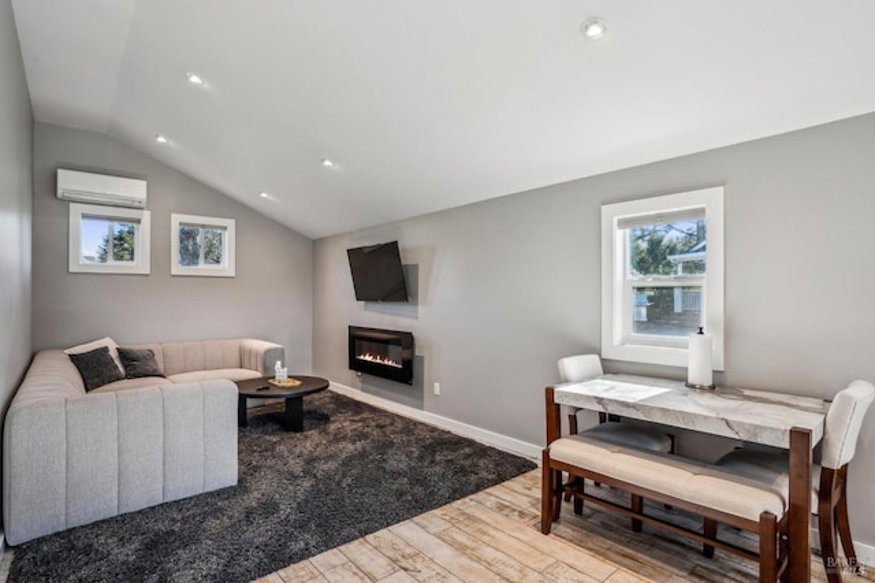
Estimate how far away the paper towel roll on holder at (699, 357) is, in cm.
247.3
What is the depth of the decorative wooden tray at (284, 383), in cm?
437.9
